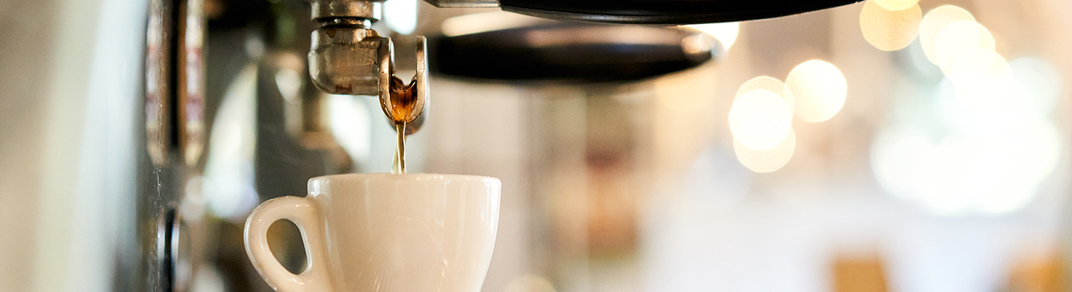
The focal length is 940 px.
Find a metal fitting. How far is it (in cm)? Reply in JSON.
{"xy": [349, 60], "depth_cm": 33.0}
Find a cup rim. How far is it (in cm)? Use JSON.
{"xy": [408, 174], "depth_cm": 28.9}
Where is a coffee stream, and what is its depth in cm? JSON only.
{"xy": [401, 115], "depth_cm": 31.4}
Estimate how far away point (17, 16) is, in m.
0.219
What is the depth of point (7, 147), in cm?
21.7
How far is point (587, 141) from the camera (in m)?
0.437
